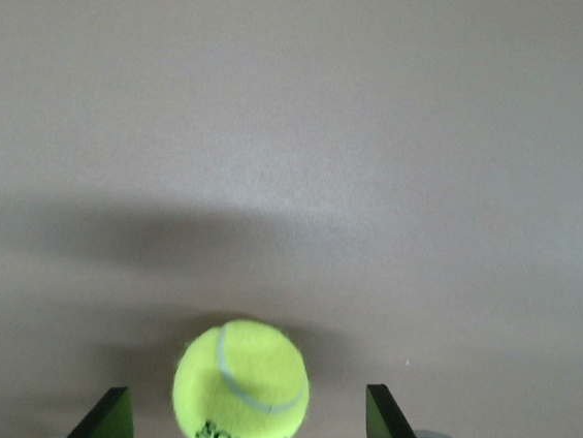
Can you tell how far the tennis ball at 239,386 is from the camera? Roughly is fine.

Around 18 cm.

